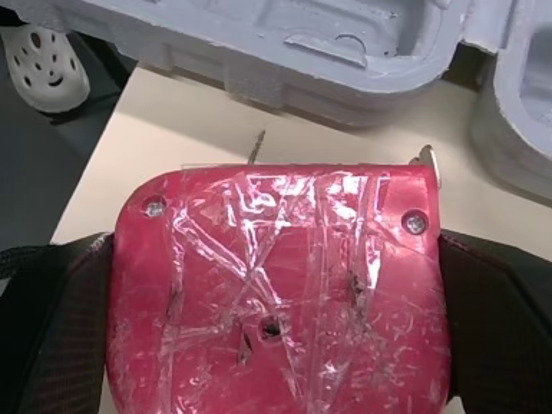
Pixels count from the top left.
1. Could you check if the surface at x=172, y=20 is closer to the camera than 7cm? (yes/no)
no
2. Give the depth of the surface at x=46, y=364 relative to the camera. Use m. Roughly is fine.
0.07m.
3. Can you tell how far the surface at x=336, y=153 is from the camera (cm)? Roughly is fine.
Estimated at 12cm.
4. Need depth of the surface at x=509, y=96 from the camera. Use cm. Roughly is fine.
The camera is 10cm from the surface at x=509, y=96.
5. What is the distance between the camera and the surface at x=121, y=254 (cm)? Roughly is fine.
The surface at x=121, y=254 sits about 10cm away.
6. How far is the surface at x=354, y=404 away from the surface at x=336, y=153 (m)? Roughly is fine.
roughly 0.05m
